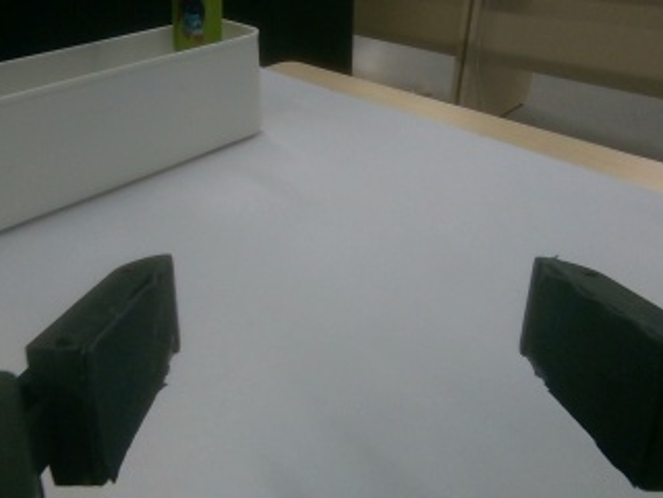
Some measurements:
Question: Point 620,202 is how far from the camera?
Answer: Approximately 340 mm

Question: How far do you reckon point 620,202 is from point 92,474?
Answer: Approximately 377 mm

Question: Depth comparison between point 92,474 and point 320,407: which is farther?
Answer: Point 320,407

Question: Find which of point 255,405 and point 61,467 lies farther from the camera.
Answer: Point 255,405

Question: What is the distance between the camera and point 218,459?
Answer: Approximately 193 mm

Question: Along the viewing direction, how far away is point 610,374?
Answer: Approximately 78 mm

